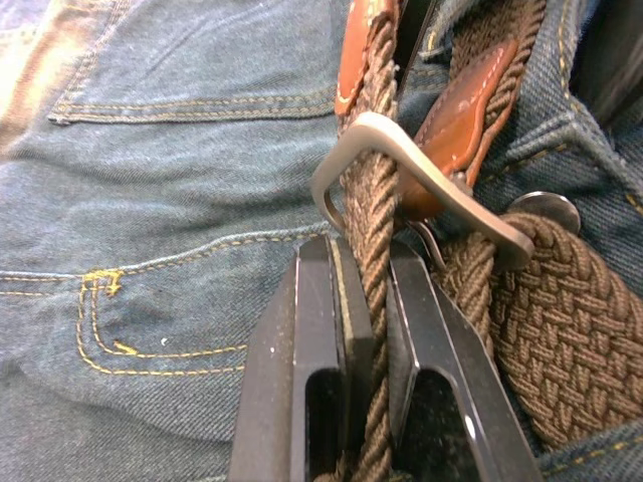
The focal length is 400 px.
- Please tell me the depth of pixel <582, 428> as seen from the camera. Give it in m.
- roughly 0.073 meters
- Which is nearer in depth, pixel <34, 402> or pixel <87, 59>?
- pixel <34, 402>
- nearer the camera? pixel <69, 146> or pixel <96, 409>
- pixel <96, 409>
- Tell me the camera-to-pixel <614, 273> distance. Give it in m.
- roughly 0.077 meters
